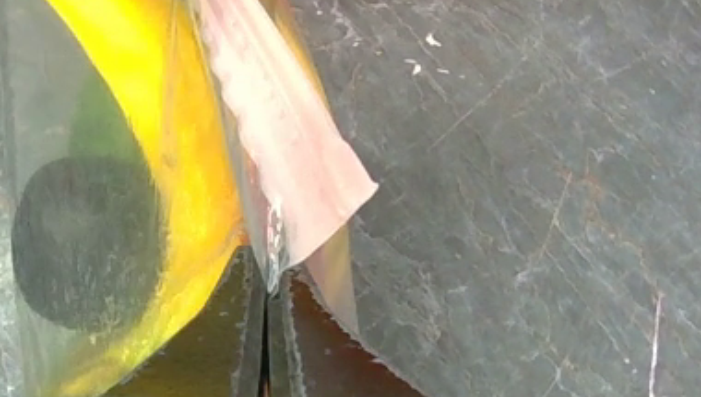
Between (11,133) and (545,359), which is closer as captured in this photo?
(11,133)

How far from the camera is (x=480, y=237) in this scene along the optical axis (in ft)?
1.593

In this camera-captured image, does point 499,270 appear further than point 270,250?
Yes

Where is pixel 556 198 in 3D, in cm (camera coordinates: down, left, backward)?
(0.0, -12.6, -50.7)

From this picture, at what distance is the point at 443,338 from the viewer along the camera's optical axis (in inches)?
18.09

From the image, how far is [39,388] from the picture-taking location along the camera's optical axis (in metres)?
0.389

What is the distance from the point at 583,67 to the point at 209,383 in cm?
50.3

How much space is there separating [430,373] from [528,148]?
158 millimetres

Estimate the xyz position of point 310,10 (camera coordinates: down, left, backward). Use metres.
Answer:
(-0.121, 0.026, -0.508)

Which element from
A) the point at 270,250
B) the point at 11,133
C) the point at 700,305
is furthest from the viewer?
the point at 700,305

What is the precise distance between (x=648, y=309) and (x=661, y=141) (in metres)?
0.115

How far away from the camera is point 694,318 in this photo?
50.3 centimetres

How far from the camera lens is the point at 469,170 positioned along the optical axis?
0.499m

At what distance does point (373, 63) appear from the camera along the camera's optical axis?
50.6 centimetres

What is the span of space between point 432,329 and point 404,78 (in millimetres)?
158

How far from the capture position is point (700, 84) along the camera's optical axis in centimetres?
56.4

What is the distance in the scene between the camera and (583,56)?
548 mm
